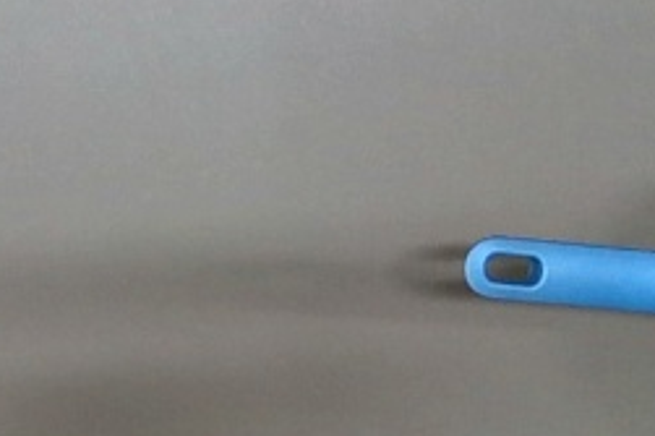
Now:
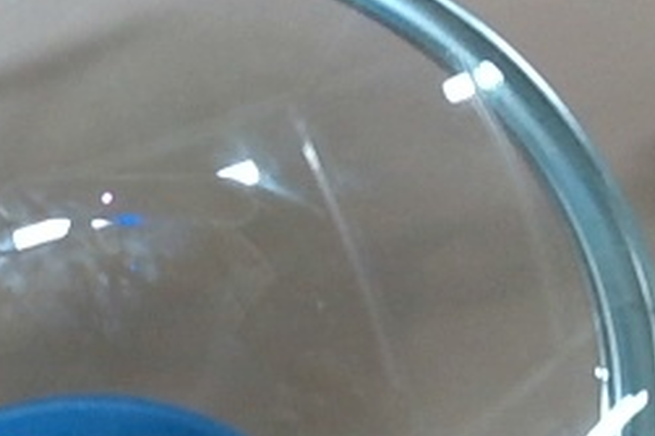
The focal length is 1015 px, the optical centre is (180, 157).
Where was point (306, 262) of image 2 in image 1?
[202, 252]
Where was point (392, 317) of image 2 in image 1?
[239, 296]
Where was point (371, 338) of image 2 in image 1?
[225, 304]
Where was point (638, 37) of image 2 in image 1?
[415, 190]
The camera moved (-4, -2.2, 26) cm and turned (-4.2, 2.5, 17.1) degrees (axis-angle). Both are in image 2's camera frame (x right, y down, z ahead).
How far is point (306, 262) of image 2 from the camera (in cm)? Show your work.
Match in image 1: (202, 252)
Lens distortion: small
Without the rotation = (202, 252) rotated by (4.2, -2.5, -17.1) degrees = (174, 174)
Parallax in x = 174 - 306 = -132 px
Pixels from centre = 174 - 180 = -6 px
Depth = (focal length · move right - pixels from centre · move ahead) / parallax = (1015 · (-4) - (-6) · 26) / (-132) = (-4060 - (-156)) / (-132) = -3904 / (-132) = 29.6 cm
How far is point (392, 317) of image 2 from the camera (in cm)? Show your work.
Match in image 1: (239, 296)
Lens distortion: small
Without the rotation = (239, 296) rotated by (4.2, -2.5, -17.1) degrees = (222, 205)
Parallax in x = 222 - 392 = -170 px
Pixels from centre = 222 - 180 = 42 px
Depth = (focal length · move right - pixels from centre · move ahead) / parallax = (1015 · (-4) - 42 · 26) / (-170) = (-4060 - 1092) / (-170) = -5152 / (-170) = 30.3 cm
